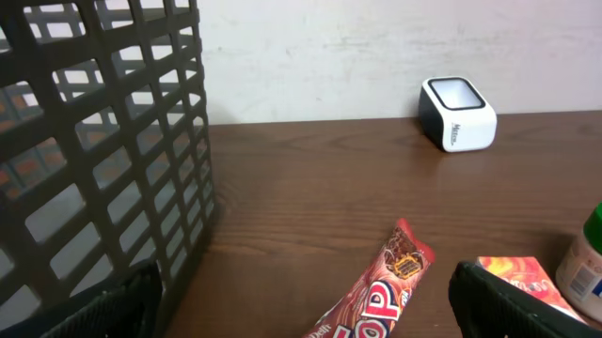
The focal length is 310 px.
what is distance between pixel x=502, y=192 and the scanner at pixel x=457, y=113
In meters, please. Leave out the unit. 0.13
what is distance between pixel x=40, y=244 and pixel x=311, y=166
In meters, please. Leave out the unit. 0.36
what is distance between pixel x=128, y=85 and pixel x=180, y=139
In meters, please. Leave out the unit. 0.07
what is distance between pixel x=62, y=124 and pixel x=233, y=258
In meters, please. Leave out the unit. 0.22
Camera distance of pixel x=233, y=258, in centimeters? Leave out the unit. 32
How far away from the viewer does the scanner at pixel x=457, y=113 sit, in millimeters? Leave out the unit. 457
